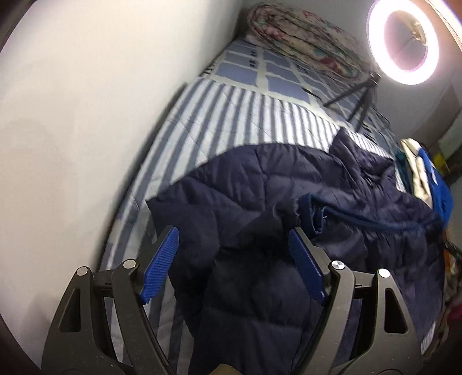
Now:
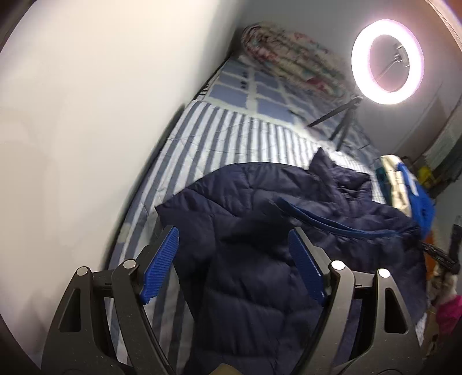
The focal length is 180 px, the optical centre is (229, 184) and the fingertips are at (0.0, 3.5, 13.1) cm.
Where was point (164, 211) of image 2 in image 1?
[158, 206]
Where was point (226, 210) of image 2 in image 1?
[234, 201]
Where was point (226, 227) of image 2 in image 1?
[233, 223]
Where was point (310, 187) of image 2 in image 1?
[332, 172]
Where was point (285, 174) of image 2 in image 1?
[304, 156]
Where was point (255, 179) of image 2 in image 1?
[269, 163]
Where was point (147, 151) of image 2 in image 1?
[141, 134]
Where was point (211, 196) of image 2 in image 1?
[216, 184]
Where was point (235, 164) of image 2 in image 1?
[246, 146]
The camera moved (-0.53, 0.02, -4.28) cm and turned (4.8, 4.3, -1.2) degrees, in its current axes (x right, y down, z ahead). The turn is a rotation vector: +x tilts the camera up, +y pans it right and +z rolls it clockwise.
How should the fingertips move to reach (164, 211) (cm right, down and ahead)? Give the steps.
Match in image 1: (158, 206)
Lens distortion: small
Corrected for the turn = (158, 206) rotated by (-4.8, -4.3, 1.2) degrees = (140, 221)
Shift in x = 140 - 164 = -24 px
Pixels from centre = 140 - 229 = -89 px
Depth = (focal length * move right - pixels from centre * move ahead) / shift = (180 * (-0.53) - (-89) * (-4.28)) / (-24) = (-95.4 - 380.92) / (-24) = -476.32 / (-24) = 19.8 cm
Right of the camera ≈ -7.5 cm
Down from the camera ≈ 3.2 cm
From the fingertips = (right, down, depth) - fingertips = (-7.5, 3.2, 19.8) - (0.0, 3.5, 13.1) = (-7.5, -0.3, 6.7) cm
Between the fingers? no
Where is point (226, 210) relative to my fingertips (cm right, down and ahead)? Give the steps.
Match in image 1: (234, 201)
Lens distortion: small
Corrected for the turn = (234, 201) rotated by (-4.8, -4.3, 1.2) degrees = (220, 216)
Shift in x = 220 - 226 = -6 px, too small to triangulate
Depth by eye ≈ 21.3 cm
Right of the camera = (x - centre x) * depth / focal length = (226 - 229) * 21.3 / 180 = -0.4 cm
Down from the camera = (y - centre y) * depth / focal length = (210 - 184) * 21.3 / 180 = 3.1 cm
From the fingertips = (right, down, depth) - fingertips = (-0.4, 3.1, 21.3) - (0.0, 3.5, 13.1) = (-0.4, -0.4, 8.2) cm
Between the fingers? no
